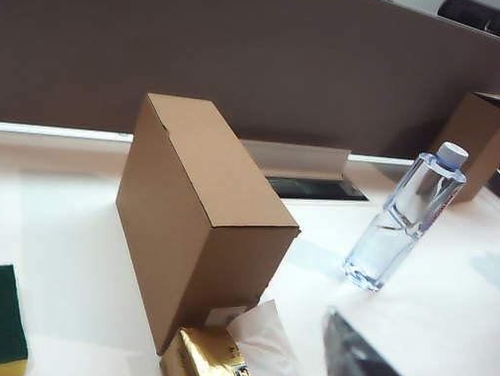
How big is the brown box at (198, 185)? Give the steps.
Actual size ≈ 24.8 cm
Edges: (174, 97), (232, 306)
Size in the image = √((232 − 174)² + (306 − 97)²) = 217 px
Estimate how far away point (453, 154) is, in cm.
55.2
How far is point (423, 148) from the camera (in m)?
1.037
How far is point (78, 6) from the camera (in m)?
0.584
